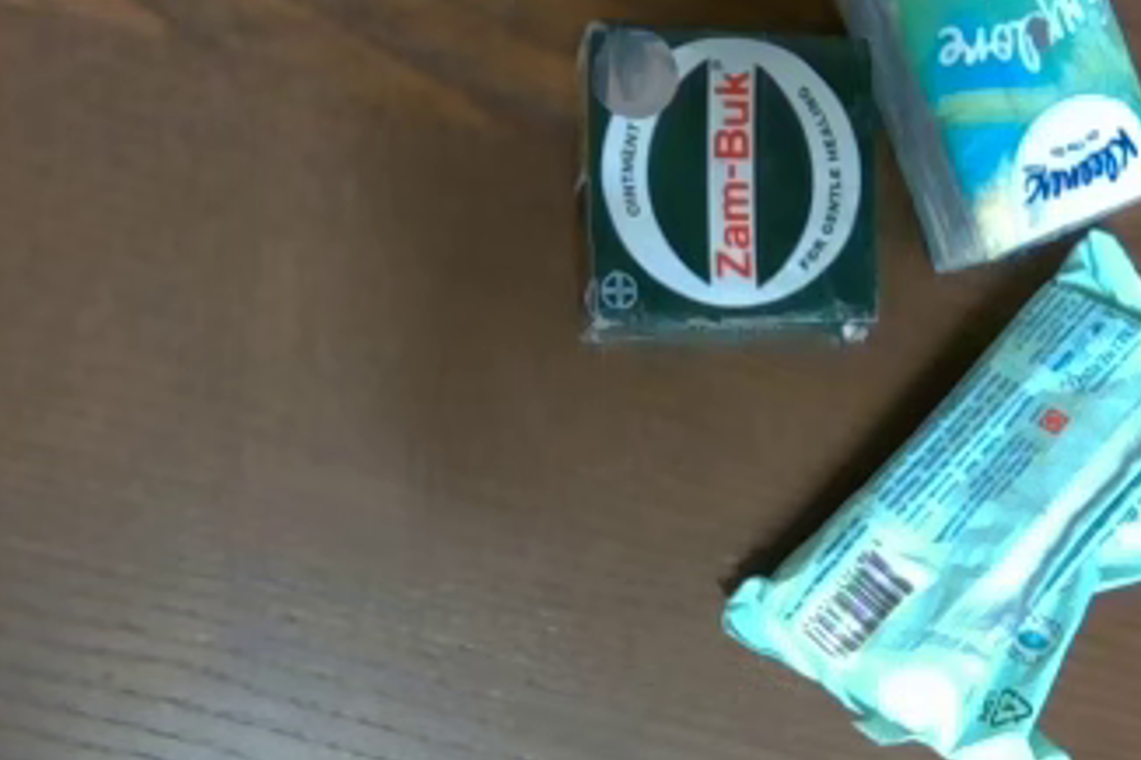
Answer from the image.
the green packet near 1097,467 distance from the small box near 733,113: 11 cm.
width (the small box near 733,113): 6 cm.
